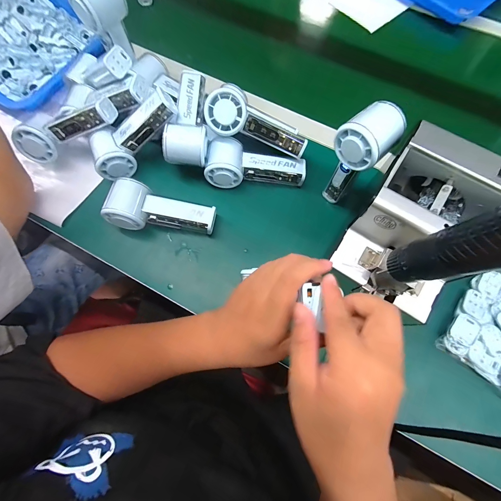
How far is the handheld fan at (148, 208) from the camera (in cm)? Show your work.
Opposite edges: (106, 196), (211, 233)
Physical size ~ 16.7 cm
Size in pixels = sqrt((211 - 106)**2 + (233 - 196)**2) = 111 px
Focal length ~ 260 px
Depth = focal length * physical size / size in pixels = 260 * 16.7 / 111 = 39.1 cm
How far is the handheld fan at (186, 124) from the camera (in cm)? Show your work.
Opposite edges: (191, 71), (182, 164)
Physical size ~ 14.8 cm
Size in pixels = sqrt((191 - 182)**2 + (164 - 71)**2) = 93 px
Depth = focal length * physical size / size in pixels = 260 * 14.8 / 93 = 41.4 cm
